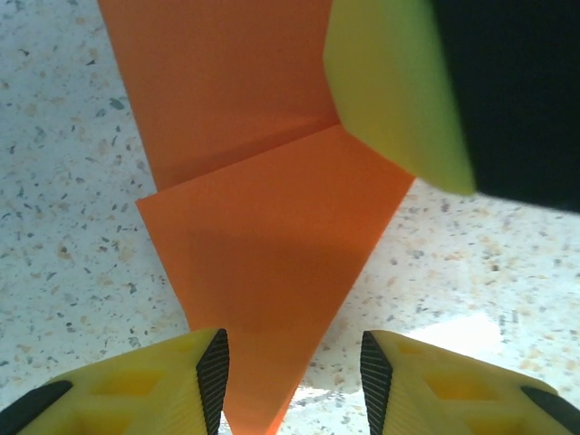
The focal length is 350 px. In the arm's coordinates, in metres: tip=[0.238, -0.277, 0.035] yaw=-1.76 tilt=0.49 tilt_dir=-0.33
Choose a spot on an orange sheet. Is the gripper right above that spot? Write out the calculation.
Orange sheet: pixel (265, 240)
Going straight down, the gripper lands at: (289, 321)
Error right in the picture ≈ -0.008 m
Error up in the picture ≈ 0.027 m
Picture right, in the arm's axes = (cos(yaw), sin(yaw)) = (cos(-1.76), sin(-1.76)) = (-0.188, -0.982)
Picture up, in the arm's axes = (-sin(yaw), cos(yaw)) = (0.982, -0.188)
Move = error right · picture right + error up · picture up = -0.008 · (-0.188, -0.982) + 0.027 · (0.982, -0.188) = (0.028, 0.003) m
Target = tip + move = (0.238, -0.277) + (0.028, 0.003) = (0.266, -0.274) m
Length of the move = √(0.028² + 0.003²) = 0.028 m
Lined up (within 0.02 m)? 0.028 ≥ 0.02, so no
